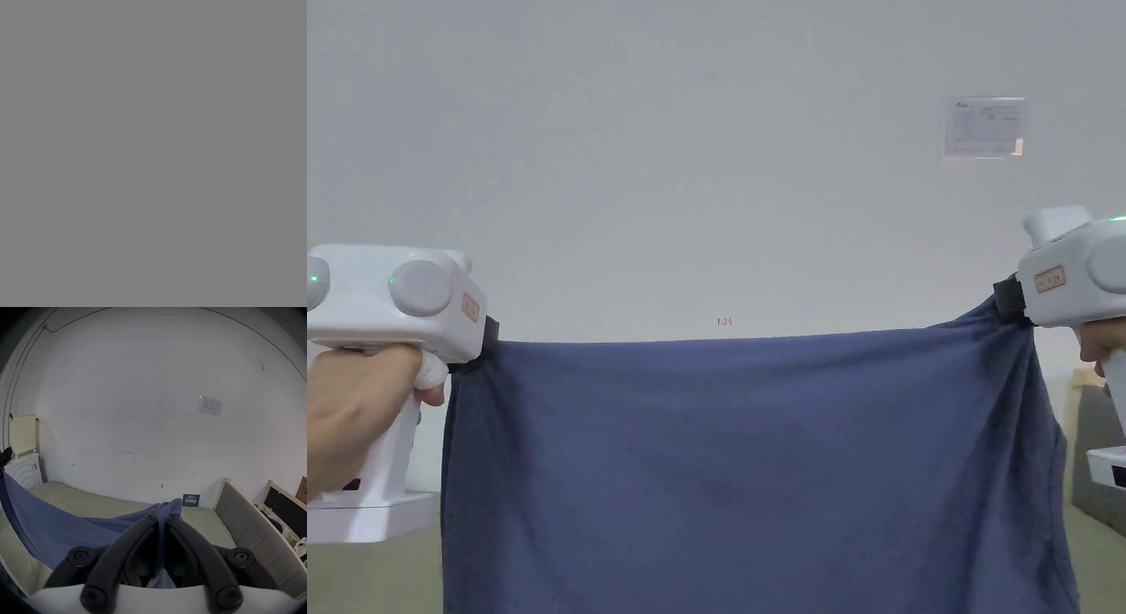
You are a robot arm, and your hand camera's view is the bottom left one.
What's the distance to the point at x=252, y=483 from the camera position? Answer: 98.2 cm
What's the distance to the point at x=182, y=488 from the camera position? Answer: 103.5 cm
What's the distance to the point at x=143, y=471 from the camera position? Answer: 101.3 cm
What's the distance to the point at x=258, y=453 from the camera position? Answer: 89.1 cm
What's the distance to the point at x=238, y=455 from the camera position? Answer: 91.7 cm
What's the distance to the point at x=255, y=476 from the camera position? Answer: 95.8 cm
